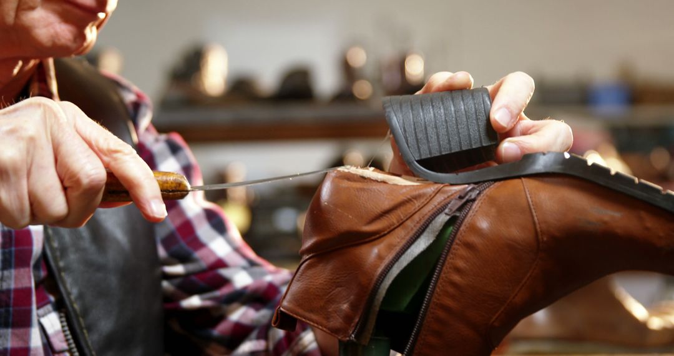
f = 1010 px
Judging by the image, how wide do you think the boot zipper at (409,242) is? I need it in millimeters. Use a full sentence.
To fit around the boot zipper at (409,242), the fingers should spread 31 mm.
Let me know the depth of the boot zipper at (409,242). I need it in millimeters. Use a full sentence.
In camera coordinates, the boot zipper at (409,242) has a depth of 805 mm.
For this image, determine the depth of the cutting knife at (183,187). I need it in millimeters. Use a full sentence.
The cutting knife at (183,187) has a depth from the camera of 779 mm.
